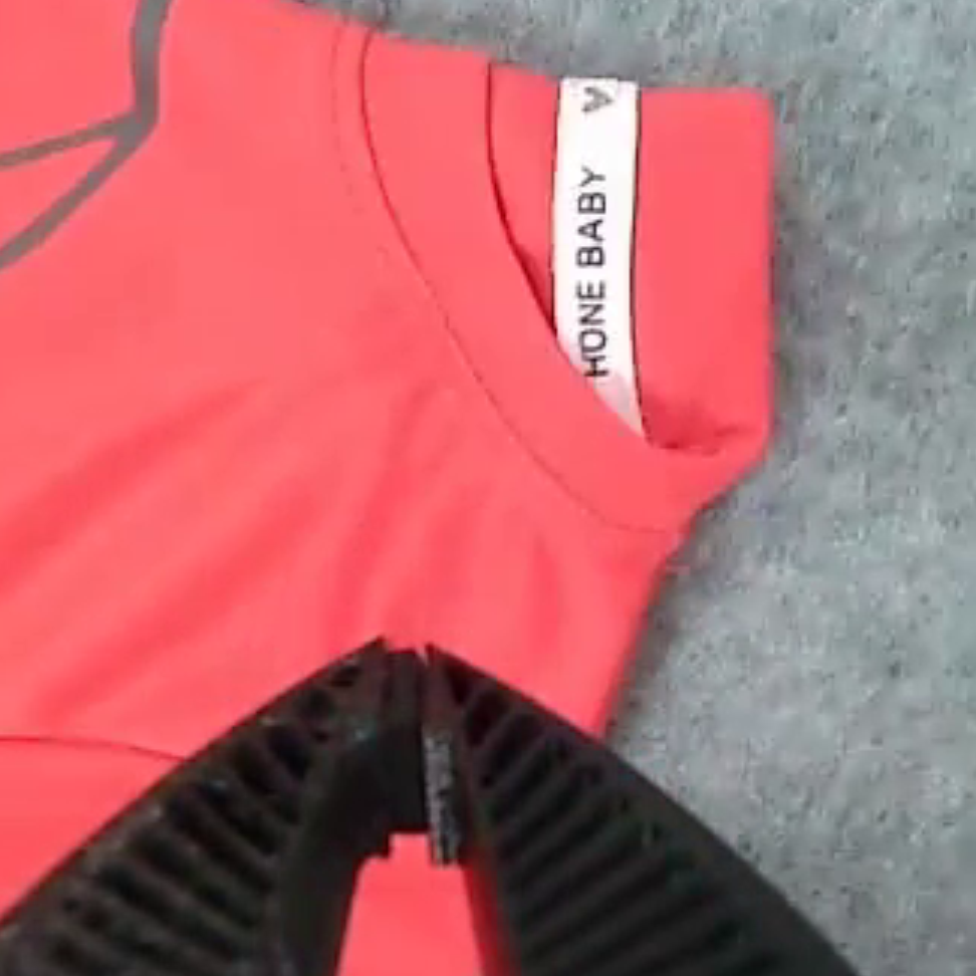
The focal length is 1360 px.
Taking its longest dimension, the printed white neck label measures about 1.7 inches.
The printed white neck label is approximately 0.5 inches in width.
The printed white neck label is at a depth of 7.6 inches.
